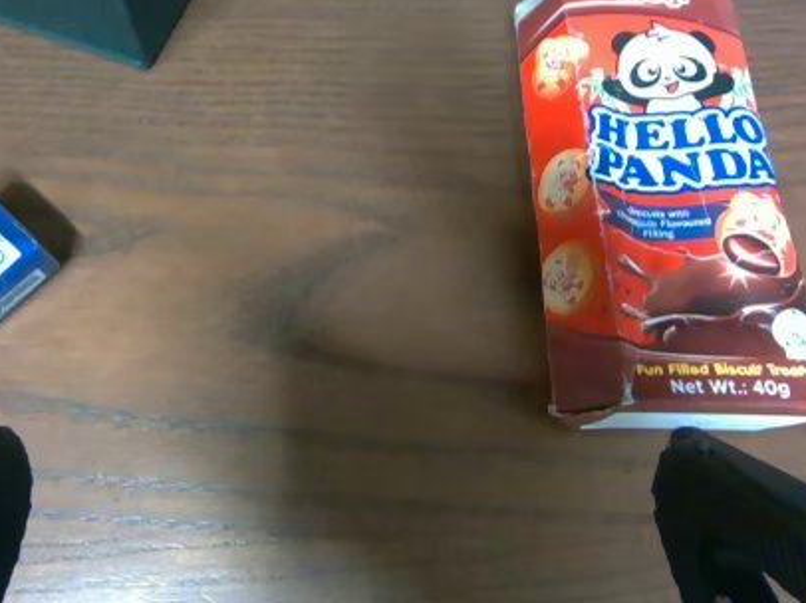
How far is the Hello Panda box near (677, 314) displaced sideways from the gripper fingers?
right: 9.0 cm
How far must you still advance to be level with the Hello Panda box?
7.7 cm
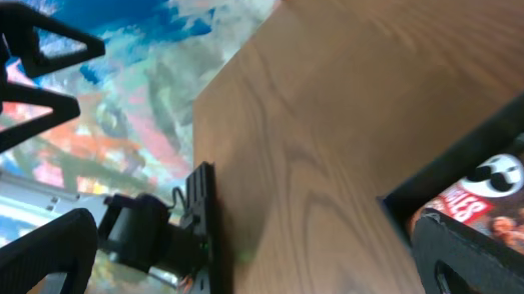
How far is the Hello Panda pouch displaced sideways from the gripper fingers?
right: 15.5 cm
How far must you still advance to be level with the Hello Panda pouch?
8.4 cm
